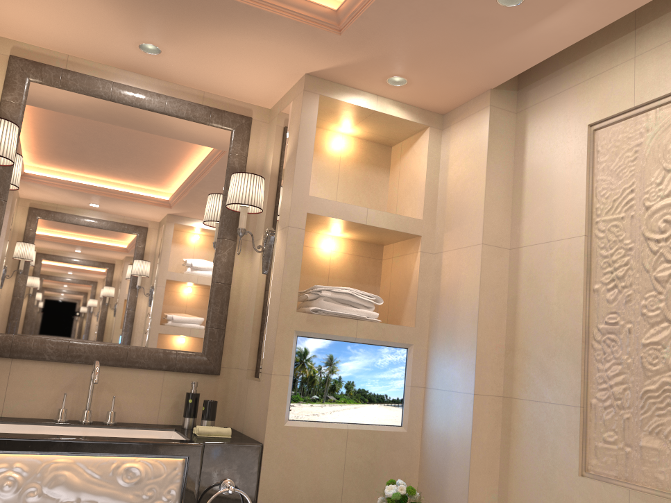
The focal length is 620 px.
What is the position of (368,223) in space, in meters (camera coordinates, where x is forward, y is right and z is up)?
(2.87, 0.16, 0.13)

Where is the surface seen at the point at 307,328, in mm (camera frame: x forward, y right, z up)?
(2675, -121, -335)

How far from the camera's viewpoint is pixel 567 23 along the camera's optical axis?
7.35 feet

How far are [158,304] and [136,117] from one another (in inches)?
35.5

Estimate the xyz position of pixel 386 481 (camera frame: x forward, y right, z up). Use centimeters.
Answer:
(274, 23, -103)

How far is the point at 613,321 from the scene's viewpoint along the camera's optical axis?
219 centimetres

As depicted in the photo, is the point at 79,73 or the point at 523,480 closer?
the point at 523,480

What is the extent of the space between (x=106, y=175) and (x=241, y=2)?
107 centimetres

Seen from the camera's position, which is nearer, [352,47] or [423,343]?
[352,47]

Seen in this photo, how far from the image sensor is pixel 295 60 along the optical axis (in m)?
2.71

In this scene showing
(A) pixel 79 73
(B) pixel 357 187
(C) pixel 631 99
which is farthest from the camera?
(B) pixel 357 187

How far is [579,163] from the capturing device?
7.98 ft

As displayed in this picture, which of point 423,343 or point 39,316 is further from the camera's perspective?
point 423,343

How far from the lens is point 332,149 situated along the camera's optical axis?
3.26 m

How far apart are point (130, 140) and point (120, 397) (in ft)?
3.92

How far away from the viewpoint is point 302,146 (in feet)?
9.10

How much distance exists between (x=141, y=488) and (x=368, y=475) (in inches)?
38.2

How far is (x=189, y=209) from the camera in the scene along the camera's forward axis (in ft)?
9.84

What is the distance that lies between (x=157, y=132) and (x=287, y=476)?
170cm

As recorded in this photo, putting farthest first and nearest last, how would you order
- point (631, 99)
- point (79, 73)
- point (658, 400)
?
point (79, 73)
point (631, 99)
point (658, 400)

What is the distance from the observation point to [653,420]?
199 centimetres

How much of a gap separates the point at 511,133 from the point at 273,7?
1200 millimetres

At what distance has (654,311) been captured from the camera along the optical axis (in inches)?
80.7
